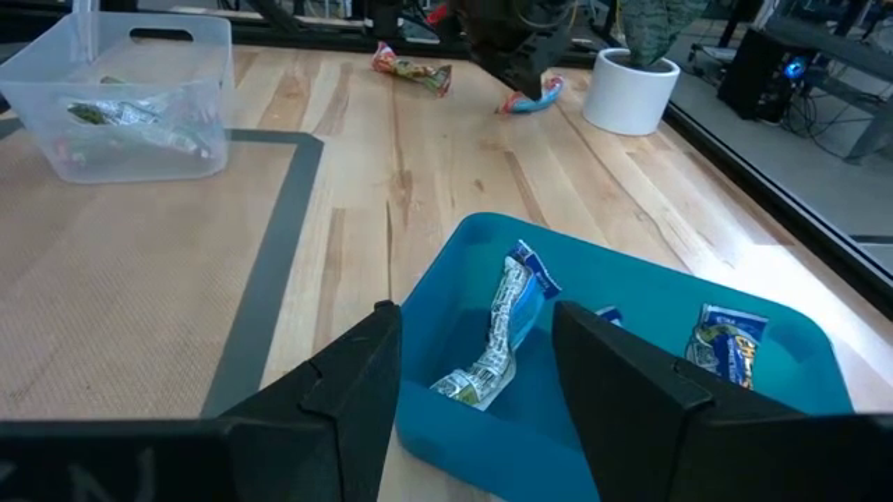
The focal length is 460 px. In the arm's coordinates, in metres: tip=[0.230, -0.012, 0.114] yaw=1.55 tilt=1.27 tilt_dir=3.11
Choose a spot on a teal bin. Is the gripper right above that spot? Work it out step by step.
Teal bin: pixel (507, 446)
Going straight down, the gripper lands: below the image
Error right in the image ≈ 0.019 m
Error up in the image ≈ 0.016 m
Image right, in the arm's axes = (cos(yaw), sin(yaw)) = (cos(1.55), sin(1.55)) = (0.021, 1.000)
Image up, in the arm's axes = (-sin(yaw), cos(yaw)) = (-1.000, 0.021)
Move = error right · image right + error up · image up = 0.019 · (0.021, 1.000) + 0.016 · (-1.000, 0.021) = (-0.016, 0.019) m
Goal = tip + move = (0.230, -0.012) + (-0.016, 0.019) = (0.214, 0.007) m
Distance to move = √((-0.016)² + 0.019²) = 0.025 m
Lined up (within 0.02 m)? 0.025 ≥ 0.02, so no
